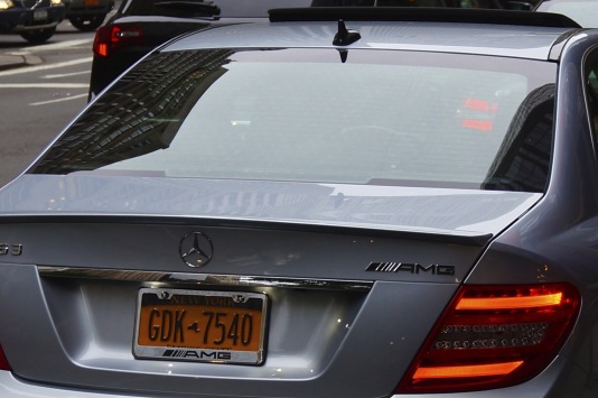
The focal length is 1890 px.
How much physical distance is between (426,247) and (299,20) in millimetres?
1937

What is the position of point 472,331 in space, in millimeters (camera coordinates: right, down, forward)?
(394, 301, 4281)

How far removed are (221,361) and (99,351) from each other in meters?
0.33

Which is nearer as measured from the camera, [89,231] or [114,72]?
[89,231]

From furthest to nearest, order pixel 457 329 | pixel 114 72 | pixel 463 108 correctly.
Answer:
pixel 114 72 → pixel 463 108 → pixel 457 329

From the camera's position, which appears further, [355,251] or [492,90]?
[492,90]

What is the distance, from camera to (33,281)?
4615 millimetres

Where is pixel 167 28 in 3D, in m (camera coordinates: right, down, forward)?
(-0.89, -1.15, 12.93)

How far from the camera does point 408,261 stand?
170 inches

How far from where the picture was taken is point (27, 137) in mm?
17973

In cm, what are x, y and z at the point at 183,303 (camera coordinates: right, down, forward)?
(-27, 24, 445)

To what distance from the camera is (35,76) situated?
27.1 metres

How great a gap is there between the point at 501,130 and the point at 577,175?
0.26 metres

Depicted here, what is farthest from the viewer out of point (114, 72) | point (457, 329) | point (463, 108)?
point (114, 72)

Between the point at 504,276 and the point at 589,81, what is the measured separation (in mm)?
1254

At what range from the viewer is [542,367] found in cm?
432

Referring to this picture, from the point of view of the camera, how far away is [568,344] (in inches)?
172

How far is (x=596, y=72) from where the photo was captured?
554 centimetres

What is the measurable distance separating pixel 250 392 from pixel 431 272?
19.8 inches

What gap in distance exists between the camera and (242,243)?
4399 mm

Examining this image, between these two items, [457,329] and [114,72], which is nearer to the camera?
[457,329]

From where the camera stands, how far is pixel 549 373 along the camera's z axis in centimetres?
432

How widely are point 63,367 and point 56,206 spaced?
1.36ft
